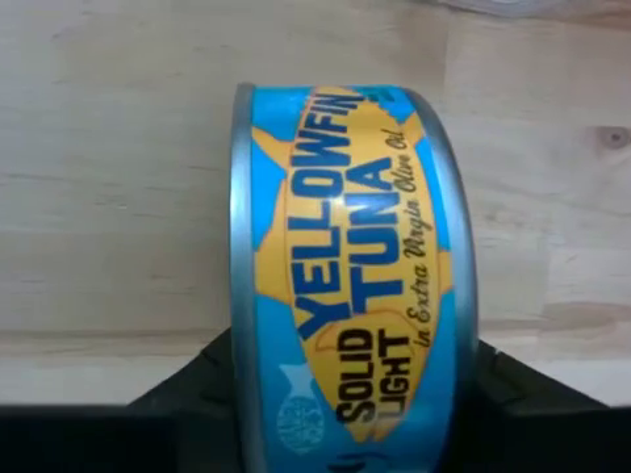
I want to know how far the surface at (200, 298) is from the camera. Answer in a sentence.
In camera coordinates, the surface at (200, 298) has a depth of 13.5 centimeters.
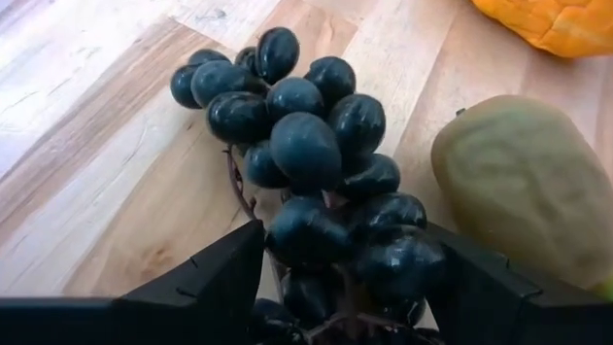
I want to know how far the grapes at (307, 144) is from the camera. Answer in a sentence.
In camera coordinates, the grapes at (307, 144) has a depth of 8.7 centimeters.
